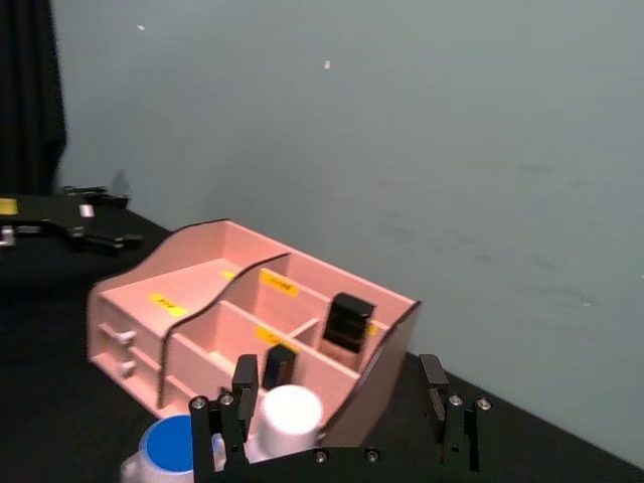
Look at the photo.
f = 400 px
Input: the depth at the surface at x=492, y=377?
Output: roughly 0.529 m
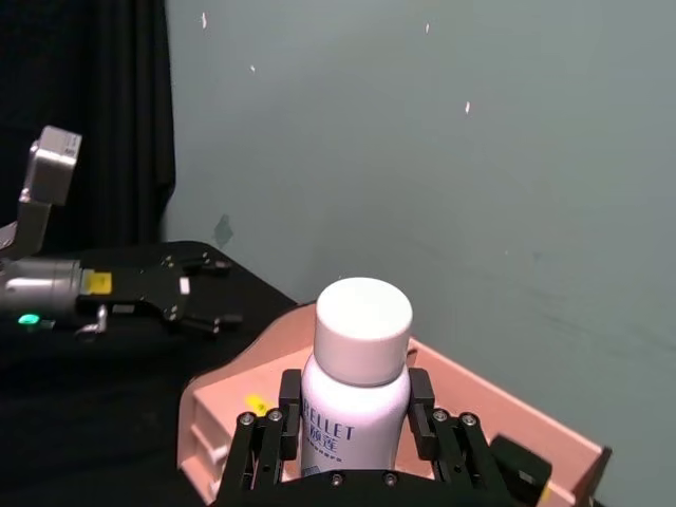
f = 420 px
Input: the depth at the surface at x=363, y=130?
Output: roughly 0.594 m
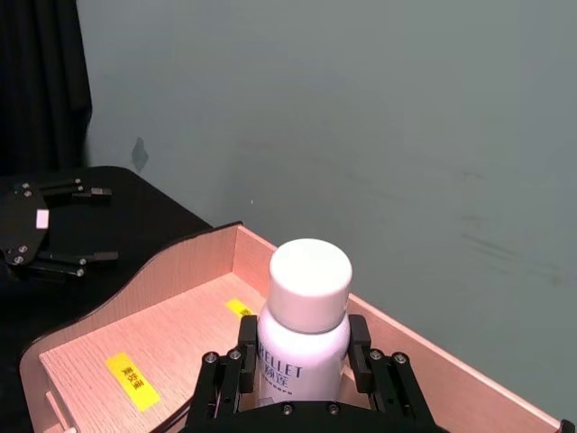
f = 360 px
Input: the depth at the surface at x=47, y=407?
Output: roughly 0.260 m
